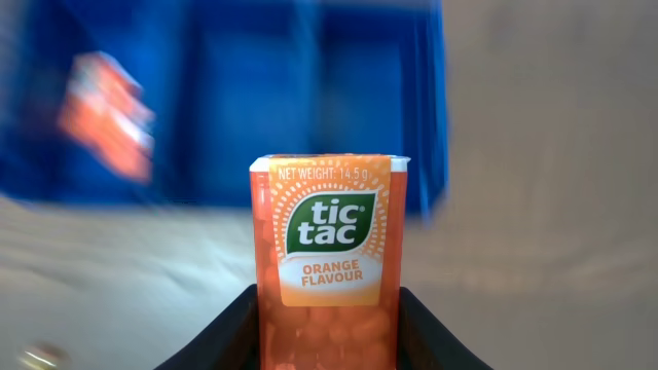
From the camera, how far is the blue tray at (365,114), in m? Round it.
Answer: Approx. 0.32 m
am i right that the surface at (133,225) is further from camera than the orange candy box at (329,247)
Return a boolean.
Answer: True
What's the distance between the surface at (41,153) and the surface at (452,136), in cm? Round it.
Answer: Approx. 35 cm
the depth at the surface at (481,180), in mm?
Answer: Approx. 323 mm
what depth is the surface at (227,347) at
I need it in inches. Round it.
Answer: Approx. 3 in
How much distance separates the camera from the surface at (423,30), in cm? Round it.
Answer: Approx. 26 cm
